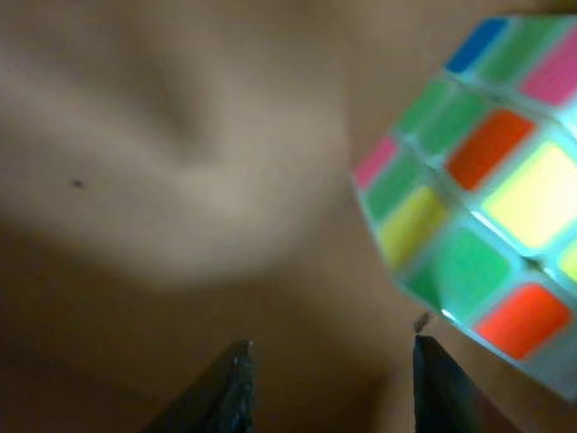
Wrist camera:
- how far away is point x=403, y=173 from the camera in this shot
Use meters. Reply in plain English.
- Point x=403, y=173 lies at roughly 0.100 meters from the camera.
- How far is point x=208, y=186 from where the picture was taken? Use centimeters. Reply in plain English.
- Measured from the camera, point x=208, y=186 is 12.6 centimeters away.
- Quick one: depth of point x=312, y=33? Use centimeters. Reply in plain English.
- Looking through the camera, point x=312, y=33 is about 10.7 centimeters away.
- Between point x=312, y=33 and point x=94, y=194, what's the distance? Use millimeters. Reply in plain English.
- The actual distance between point x=312, y=33 and point x=94, y=194 is close to 79 millimeters.
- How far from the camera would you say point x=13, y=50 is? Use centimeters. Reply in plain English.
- The distance between the lens and point x=13, y=50 is 11.0 centimeters.
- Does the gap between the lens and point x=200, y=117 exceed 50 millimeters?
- yes
